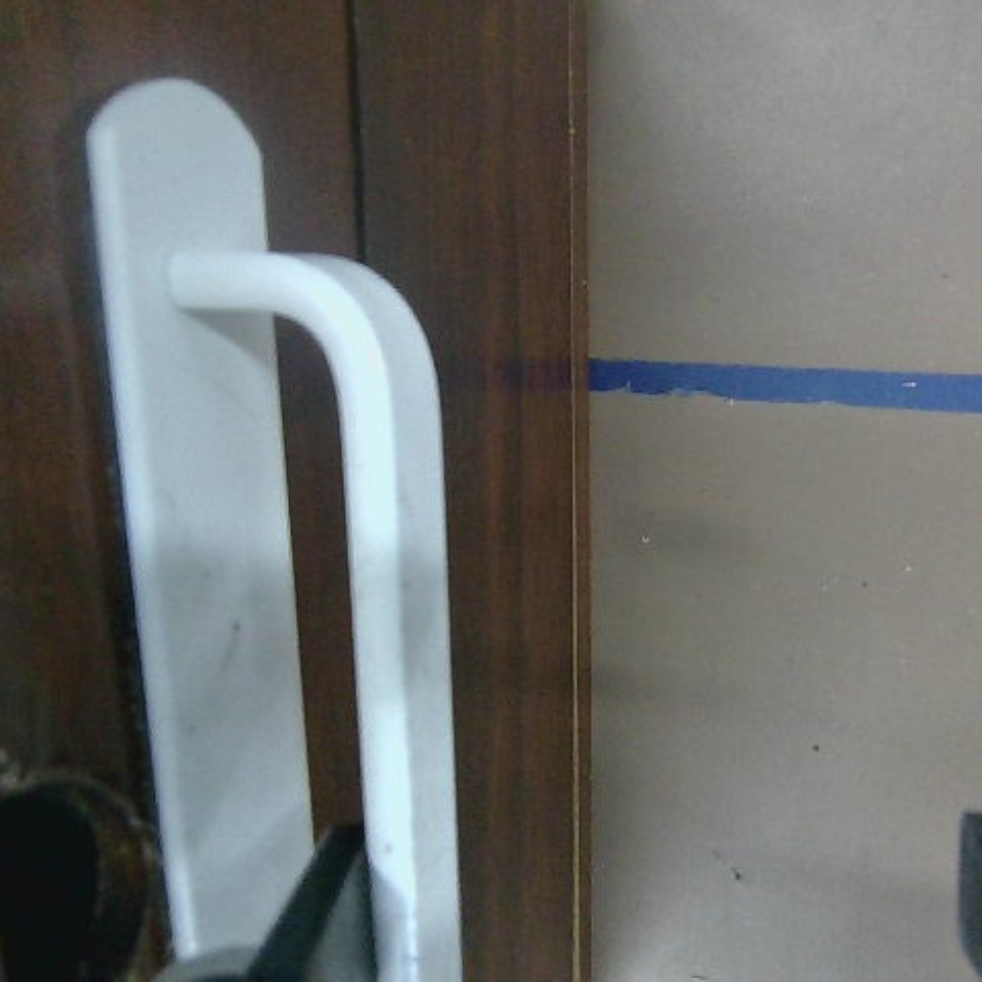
Is the white bar handle at pixel (395,614) within a radius of 3 cm around the gripper fingertips?
no
